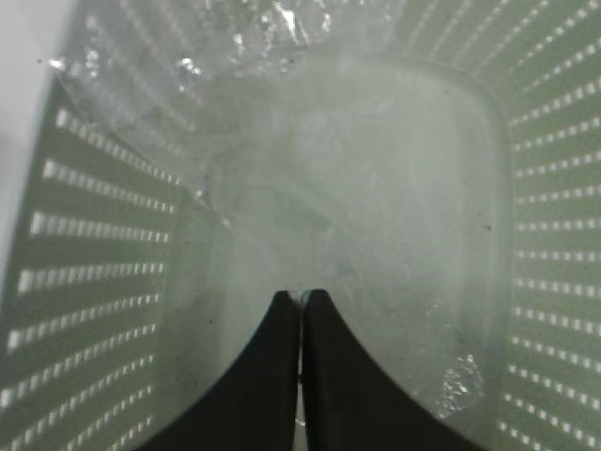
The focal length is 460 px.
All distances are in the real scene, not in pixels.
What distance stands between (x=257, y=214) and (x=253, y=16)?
7.2 cm

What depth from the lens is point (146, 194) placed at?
5.97 inches

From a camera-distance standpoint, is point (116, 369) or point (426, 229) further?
point (426, 229)

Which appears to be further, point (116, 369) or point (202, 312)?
point (202, 312)

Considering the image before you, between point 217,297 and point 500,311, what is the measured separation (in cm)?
10.7

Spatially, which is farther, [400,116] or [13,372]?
[400,116]

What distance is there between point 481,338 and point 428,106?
0.302ft

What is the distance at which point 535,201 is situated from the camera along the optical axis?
0.558 ft

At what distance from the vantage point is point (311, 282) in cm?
17.5

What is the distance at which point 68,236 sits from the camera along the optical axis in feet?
0.37

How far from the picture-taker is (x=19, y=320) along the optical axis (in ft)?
0.32

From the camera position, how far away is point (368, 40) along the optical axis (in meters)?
0.18

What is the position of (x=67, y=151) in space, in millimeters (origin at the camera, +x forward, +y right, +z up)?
(110, -56, 13)

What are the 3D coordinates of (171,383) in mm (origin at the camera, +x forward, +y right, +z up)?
(167, -47, -63)

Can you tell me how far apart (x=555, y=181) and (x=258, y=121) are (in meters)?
0.11

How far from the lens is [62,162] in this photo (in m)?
0.11

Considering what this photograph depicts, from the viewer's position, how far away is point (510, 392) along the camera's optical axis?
16.9 centimetres
